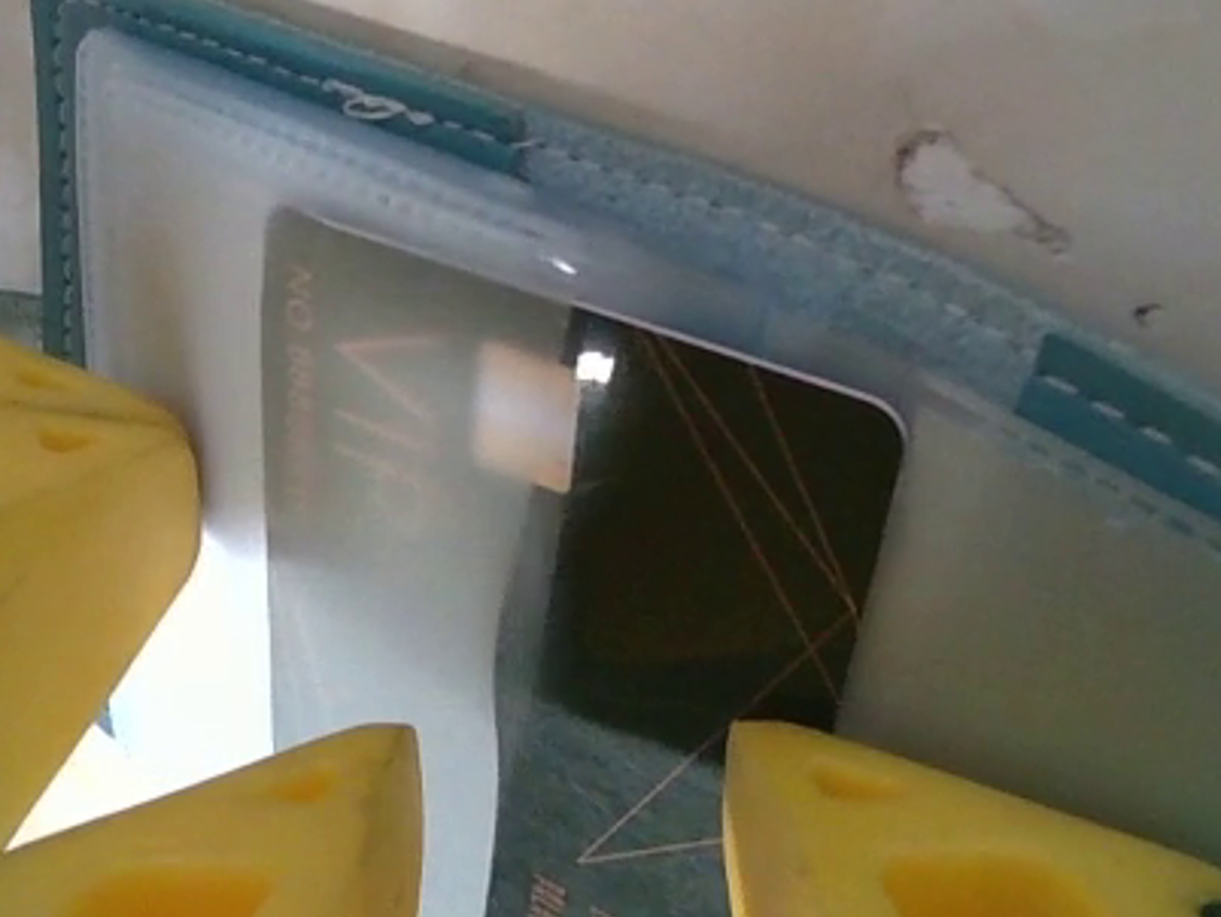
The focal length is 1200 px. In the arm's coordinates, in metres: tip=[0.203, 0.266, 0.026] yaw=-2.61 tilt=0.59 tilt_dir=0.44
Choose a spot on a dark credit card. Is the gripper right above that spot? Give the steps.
Dark credit card: pixel (721, 529)
Spot straight below the gripper: (619, 732)
Offset right in the picture ≈ 0.008 m
Offset up in the picture ≈ 0.021 m
Picture right, in the arm's axes = (cos(yaw), sin(yaw)) = (cos(-2.61), sin(-2.61)) = (-0.862, -0.507)
Picture up, in the arm's axes = (-sin(yaw), cos(yaw)) = (0.507, -0.862)
Move = offset right * picture right + offset up * picture up = 0.008 * (-0.862, -0.507) + 0.021 * (0.507, -0.862) = (0.004, -0.022) m
New position = tip + move = (0.203, 0.266) + (0.004, -0.022) = (0.207, 0.244) m
Length of the move = sqrt(0.004^2 + (-0.022)^2) = 0.022 m
Lined up (within 0.02 m)? 0.022 >= 0.02, so no
